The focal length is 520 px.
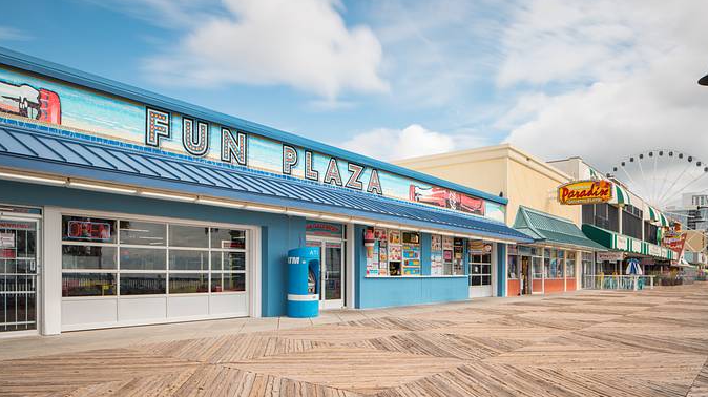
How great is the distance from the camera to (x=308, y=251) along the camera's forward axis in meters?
13.0

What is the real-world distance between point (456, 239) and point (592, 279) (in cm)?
1907

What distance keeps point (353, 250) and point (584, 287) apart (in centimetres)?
2418

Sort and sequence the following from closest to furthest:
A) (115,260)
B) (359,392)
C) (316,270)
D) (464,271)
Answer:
(359,392) < (115,260) < (316,270) < (464,271)

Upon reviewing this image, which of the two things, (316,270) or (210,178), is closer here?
(210,178)

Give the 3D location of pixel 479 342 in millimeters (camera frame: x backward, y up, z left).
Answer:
(-9886, -2724, -2370)

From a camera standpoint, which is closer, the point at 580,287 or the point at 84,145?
the point at 84,145

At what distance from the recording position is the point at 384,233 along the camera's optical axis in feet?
55.7

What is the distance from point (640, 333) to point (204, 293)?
988cm

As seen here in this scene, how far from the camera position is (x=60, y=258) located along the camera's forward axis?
955 centimetres

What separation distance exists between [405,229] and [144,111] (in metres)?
8.95

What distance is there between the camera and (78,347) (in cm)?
835

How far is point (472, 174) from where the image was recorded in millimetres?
25877

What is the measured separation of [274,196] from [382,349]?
4.46 meters

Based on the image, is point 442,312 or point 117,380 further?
point 442,312

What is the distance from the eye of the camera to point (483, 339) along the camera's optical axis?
10259 mm

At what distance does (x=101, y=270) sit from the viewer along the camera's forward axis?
33.6ft

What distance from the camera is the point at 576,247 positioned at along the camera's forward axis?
29478 mm

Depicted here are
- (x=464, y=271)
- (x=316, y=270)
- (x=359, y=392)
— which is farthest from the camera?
(x=464, y=271)

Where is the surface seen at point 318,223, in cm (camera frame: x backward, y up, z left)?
(-1509, -71, 101)

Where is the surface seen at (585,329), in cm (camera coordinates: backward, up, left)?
(-1218, -305, -540)

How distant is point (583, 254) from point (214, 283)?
29047mm

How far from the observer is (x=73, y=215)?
984 cm
